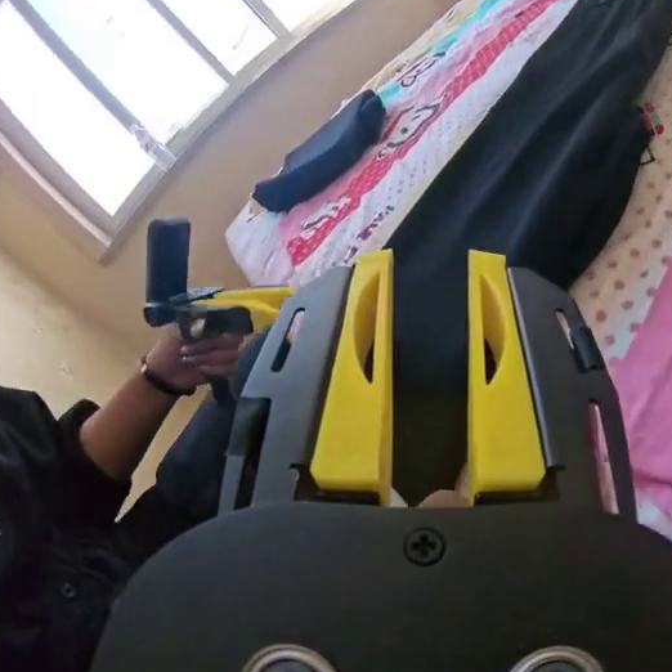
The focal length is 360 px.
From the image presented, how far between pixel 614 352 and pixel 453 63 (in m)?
0.785

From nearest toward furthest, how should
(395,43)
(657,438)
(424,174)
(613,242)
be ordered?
(657,438), (613,242), (424,174), (395,43)

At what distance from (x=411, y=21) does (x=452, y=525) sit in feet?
6.602

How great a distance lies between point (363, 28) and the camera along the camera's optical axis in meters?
1.278

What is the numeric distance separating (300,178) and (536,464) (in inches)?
28.97

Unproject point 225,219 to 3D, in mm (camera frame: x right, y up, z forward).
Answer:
(-503, 489, 1528)

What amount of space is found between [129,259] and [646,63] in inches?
68.94

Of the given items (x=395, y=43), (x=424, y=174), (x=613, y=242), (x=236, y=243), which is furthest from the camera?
(x=395, y=43)

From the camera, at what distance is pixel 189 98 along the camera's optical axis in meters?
1.380

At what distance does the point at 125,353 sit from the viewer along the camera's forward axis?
5.042 feet

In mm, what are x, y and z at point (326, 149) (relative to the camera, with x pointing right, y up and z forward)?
(-33, 368, 667)

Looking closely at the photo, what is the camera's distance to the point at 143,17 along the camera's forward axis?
1.126 meters

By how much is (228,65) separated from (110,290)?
1140mm

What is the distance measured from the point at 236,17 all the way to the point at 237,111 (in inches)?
21.03

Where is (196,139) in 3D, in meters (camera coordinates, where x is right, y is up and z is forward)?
(-0.632, 0.783, 1.348)

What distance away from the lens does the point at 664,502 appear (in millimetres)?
122

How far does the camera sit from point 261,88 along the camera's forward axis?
1320mm

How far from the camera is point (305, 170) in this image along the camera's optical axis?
27.15 inches

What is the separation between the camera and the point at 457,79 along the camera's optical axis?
22.44 inches

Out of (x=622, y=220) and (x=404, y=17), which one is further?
(x=404, y=17)

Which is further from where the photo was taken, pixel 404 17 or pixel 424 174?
pixel 404 17

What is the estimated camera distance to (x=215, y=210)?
1494mm

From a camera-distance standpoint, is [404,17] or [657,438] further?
[404,17]
